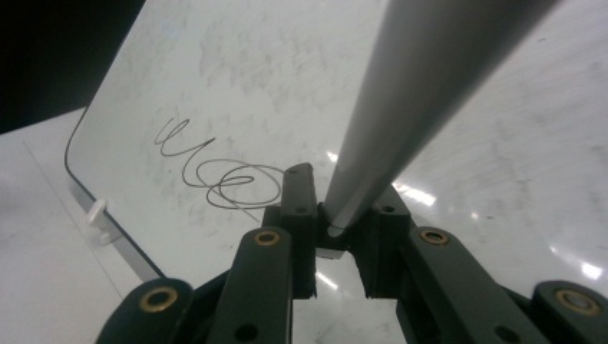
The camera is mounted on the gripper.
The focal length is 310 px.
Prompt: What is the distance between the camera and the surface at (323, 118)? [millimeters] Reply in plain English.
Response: The camera sees the surface at (323, 118) at a depth of 167 millimeters.

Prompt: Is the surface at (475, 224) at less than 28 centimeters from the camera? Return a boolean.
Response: true

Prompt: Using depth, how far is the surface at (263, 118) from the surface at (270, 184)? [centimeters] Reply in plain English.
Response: Taking depth into account, the surface at (263, 118) and the surface at (270, 184) are 4.3 centimeters apart.

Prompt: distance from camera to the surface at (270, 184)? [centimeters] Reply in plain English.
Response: The camera is separated from the surface at (270, 184) by 17.2 centimeters.

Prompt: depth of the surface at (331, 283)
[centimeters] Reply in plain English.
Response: The surface at (331, 283) has a depth from the camera of 13.9 centimeters.

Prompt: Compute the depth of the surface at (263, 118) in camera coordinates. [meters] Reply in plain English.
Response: The z-distance from the camera to the surface at (263, 118) is 0.188 meters.

